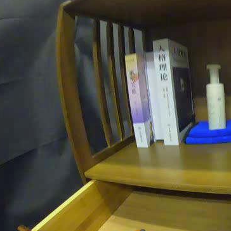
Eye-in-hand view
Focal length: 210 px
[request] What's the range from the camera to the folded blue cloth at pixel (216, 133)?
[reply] 39.5cm.
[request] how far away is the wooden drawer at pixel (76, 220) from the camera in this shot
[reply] Maybe 31.9cm.
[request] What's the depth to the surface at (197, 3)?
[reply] The surface at (197, 3) sits about 37.7cm away.
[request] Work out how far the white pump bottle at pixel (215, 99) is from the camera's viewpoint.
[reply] Around 43.7cm.
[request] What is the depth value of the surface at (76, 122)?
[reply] About 38.8cm from the camera.
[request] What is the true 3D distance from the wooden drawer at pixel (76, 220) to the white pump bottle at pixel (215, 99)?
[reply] Around 41.0cm, point to point.
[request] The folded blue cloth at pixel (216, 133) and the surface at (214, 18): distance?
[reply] I'd say 37.2cm.
